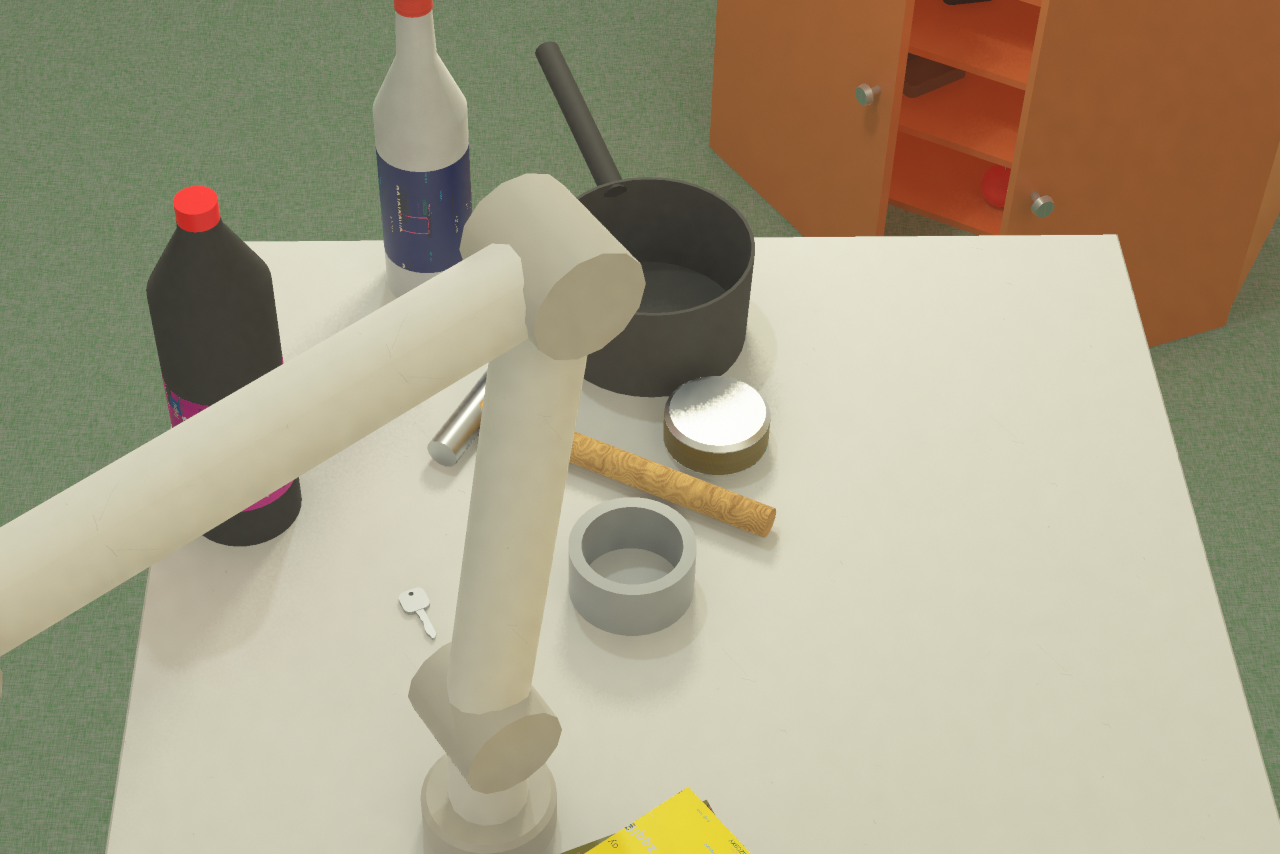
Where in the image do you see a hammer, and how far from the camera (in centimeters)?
(615, 469), 173.2 centimeters

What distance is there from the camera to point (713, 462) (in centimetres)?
173.9

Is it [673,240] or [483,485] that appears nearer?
[483,485]

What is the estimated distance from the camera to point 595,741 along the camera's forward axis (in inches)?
62.05

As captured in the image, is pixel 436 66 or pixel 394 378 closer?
pixel 394 378

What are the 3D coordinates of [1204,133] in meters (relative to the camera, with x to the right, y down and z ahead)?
(0.680, -0.354, 2.657)

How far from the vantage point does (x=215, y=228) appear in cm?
150.8

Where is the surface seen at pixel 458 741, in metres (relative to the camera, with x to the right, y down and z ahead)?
(-0.115, 0.200, 1.401)

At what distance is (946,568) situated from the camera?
1694 millimetres

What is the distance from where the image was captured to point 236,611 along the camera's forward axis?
1651 millimetres

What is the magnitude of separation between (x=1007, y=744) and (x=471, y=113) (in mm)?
1861

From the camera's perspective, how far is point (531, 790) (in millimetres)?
1505

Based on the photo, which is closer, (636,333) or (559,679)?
(559,679)

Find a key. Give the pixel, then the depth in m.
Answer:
(417, 607), 1.653 m

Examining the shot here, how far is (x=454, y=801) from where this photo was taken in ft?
4.865

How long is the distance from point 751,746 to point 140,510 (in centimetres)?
62.9

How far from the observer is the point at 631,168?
3.155 metres

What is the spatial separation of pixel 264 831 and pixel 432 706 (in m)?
0.187

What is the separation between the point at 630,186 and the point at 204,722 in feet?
1.925
